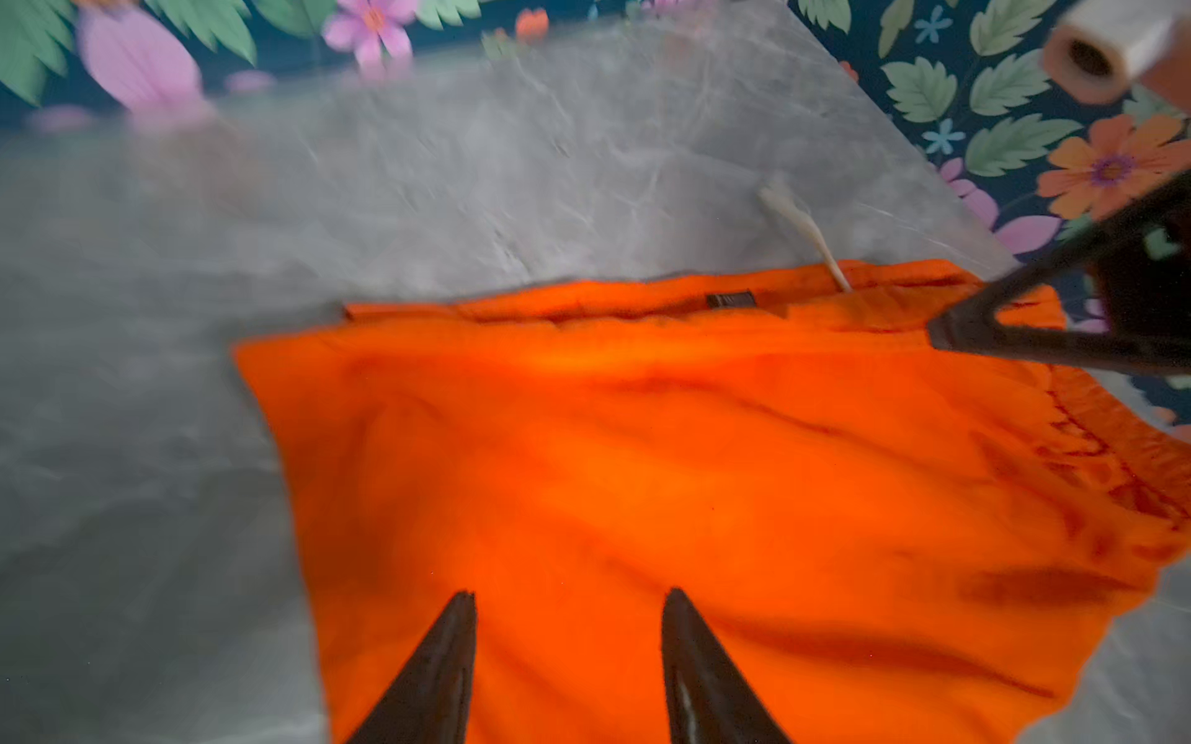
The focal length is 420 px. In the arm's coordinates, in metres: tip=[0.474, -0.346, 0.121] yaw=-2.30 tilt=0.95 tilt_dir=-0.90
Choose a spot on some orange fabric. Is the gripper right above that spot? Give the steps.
Orange fabric: at (907, 515)
Where the gripper would land: (517, 610)
Gap right in the picture: about 0.220 m
Gap up in the picture: about 0.041 m
Picture right, in the arm's axes = (cos(yaw), sin(yaw)) = (cos(-2.30), sin(-2.30)) = (-0.666, -0.746)
Picture up, in the arm's axes = (-sin(yaw), cos(yaw)) = (0.746, -0.666)
Move = gap right * picture right + gap up * picture up = 0.220 * (-0.666, -0.746) + 0.041 * (0.746, -0.666) = (-0.116, -0.191) m
Goal = tip + move = (0.474, -0.346) + (-0.116, -0.191) = (0.358, -0.537) m
Distance to move = sqrt((-0.116)^2 + (-0.191)^2) = 0.223 m
Lined up (within 0.02 m)? 0.223 >= 0.02, so no
